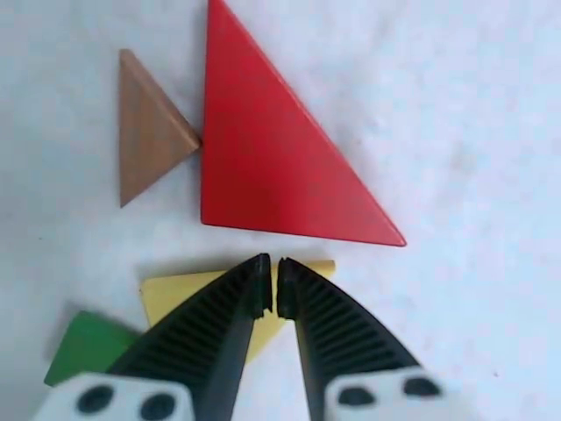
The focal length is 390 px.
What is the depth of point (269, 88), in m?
0.11
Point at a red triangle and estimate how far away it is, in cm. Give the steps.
Location: (277, 177)
Edges: (201, 203), (312, 118)
Size in pixels = √((312 - 201)² + (203 - 118)²) = 140 px
True size ≈ 4.3 cm
Depth = focal length × true size / size in pixels = 390 × 4.3 / 140 = 12.0 cm
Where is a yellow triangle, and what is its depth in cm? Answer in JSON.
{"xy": [166, 293], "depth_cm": 13.5}
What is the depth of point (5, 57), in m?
0.12
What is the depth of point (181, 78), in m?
0.12
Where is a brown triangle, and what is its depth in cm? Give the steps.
Location: (156, 138)
Edges: (119, 128), (192, 128)
Size in pixels = 192 - 119 = 73 px
True size ≈ 2.1 cm
Depth = focal length × true size / size in pixels = 390 × 2.1 / 73 = 11.2 cm
